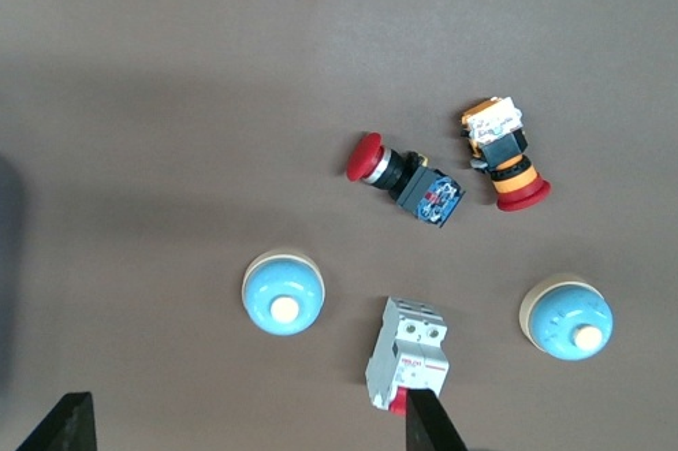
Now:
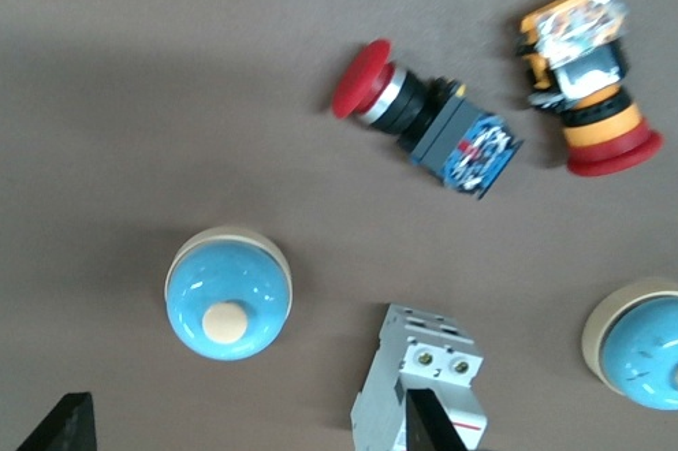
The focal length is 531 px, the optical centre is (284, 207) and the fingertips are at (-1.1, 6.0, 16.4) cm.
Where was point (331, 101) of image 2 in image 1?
[345, 169]
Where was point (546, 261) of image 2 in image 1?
[489, 264]
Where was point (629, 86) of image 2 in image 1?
[528, 155]
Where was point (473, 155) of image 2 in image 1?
[435, 200]
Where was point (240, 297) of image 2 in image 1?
[292, 294]
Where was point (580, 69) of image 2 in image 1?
[497, 147]
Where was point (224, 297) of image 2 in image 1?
[283, 294]
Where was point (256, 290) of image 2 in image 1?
[302, 289]
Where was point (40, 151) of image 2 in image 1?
[163, 202]
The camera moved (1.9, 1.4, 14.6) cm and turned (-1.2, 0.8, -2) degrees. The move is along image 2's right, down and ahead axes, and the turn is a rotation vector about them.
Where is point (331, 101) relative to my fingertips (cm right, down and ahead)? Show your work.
In image 1: (345, 169)
Lens distortion: small
Corrected for the turn = (345, 169) rotated by (1.2, -0.8, 2) degrees = (339, 160)
Disparity in y = 160 - 101 = 59 px
Pixels from centre = 160 - 207 = -47 px
Depth = (focal length * move down - pixels from centre * move ahead) / disparity = (531 * 1.4 - (-47) * 14.6) / 59 = (743.4 - (-686.2)) / 59 = 1429.6 / 59 = 24.2 cm
Right of the camera = (x - centre x) * depth / focal length = (331 - 284) * 24.2 / 531 = 2.1 cm
Down from the camera = (y - centre y) * depth / focal length = (101 - 207) * 24.2 / 531 = -4.8 cm
Offset = (right, down, depth) - fingertips = (2.1, -4.8, 24.2) - (-1.1, 6.0, 16.4) = (3.2, -10.8, 7.8) cm
Would closing now pinch that exact spot? no
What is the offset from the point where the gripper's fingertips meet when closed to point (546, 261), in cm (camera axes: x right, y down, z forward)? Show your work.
In image 1: (489, 264)
Lens distortion: small
Corrected for the turn = (489, 264) rotated by (1.2, -0.8, 2) degrees = (478, 259)
Disparity in x = 478 - 546 = -68 px
Pixels from centre = 478 - 284 = 194 px
Depth = (focal length * move right - pixels from centre * move ahead) / disparity = (531 * 1.9 - 194 * 14.6) / (-68) = (1008.9 - 2832.4) / (-68) = -1823.5 / (-68) = 26.8 cm
Right of the camera = (x - centre x) * depth / focal length = (546 - 284) * 26.8 / 531 = 13.2 cm
Down from the camera = (y - centre y) * depth / focal length = (261 - 207) * 26.8 / 531 = 2.7 cm
Offset = (right, down, depth) - fingertips = (13.2, 2.7, 26.8) - (-1.1, 6.0, 16.4) = (14.3, -3.3, 10.4) cm
Would closing now pinch that exact spot? no
